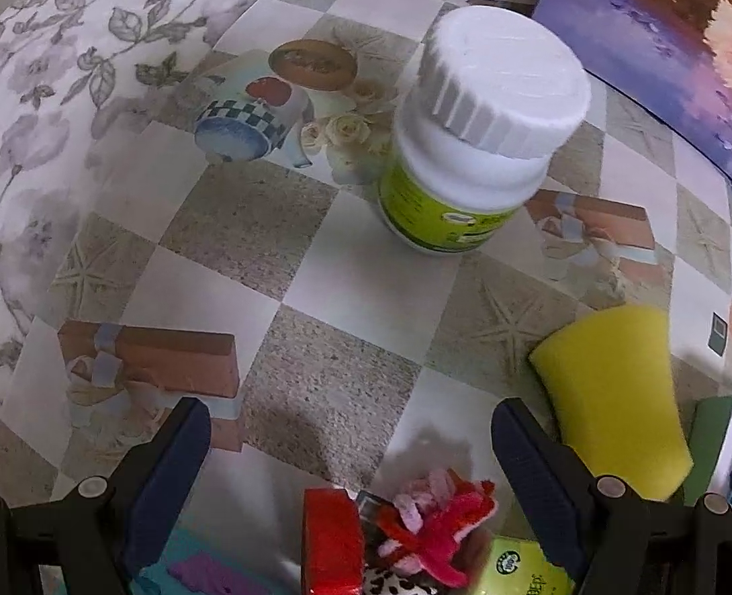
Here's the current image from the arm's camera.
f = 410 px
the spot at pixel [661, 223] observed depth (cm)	21
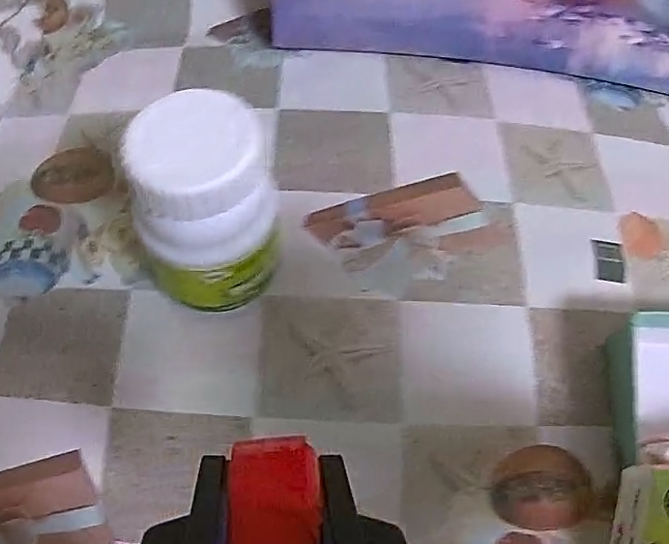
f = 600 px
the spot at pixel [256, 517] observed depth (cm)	10
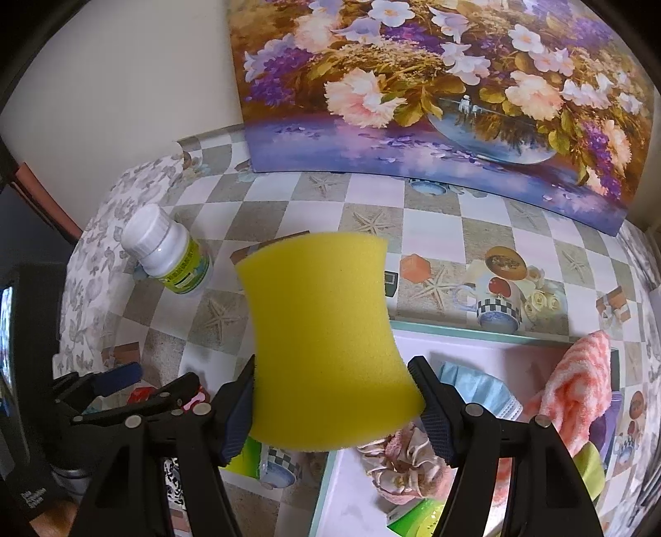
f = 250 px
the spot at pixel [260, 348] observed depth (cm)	10
